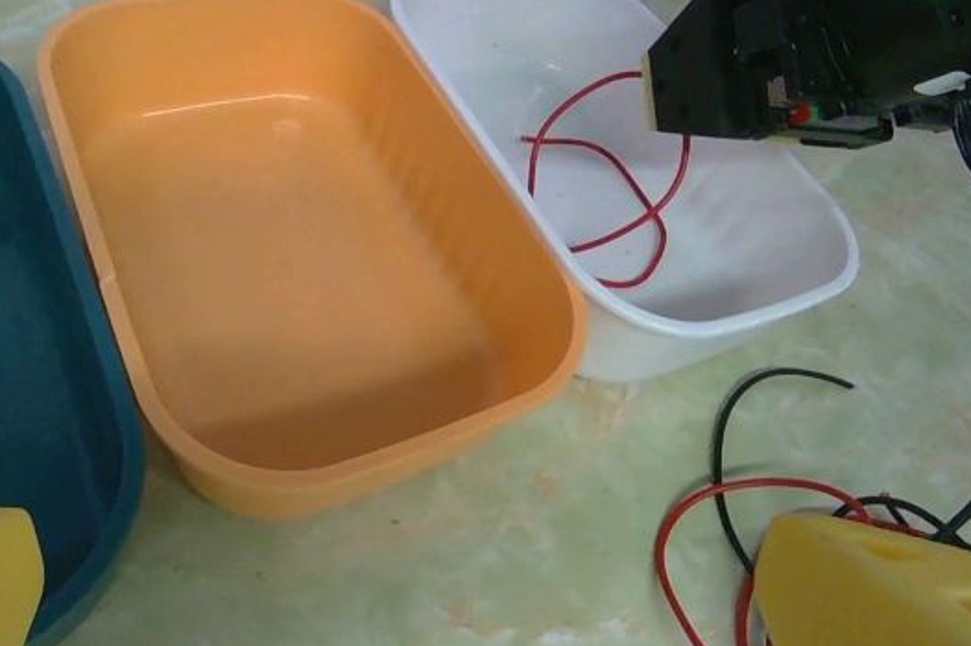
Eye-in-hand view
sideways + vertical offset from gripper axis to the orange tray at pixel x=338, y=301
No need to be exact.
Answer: left by 28 mm; down by 94 mm
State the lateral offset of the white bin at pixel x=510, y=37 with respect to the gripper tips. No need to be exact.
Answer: right by 65 mm
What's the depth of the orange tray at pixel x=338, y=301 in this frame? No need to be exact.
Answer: 323 mm
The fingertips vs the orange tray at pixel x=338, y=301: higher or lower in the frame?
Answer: lower
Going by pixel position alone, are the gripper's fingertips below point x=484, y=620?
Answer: no
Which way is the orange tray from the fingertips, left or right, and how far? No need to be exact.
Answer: left by 28 mm
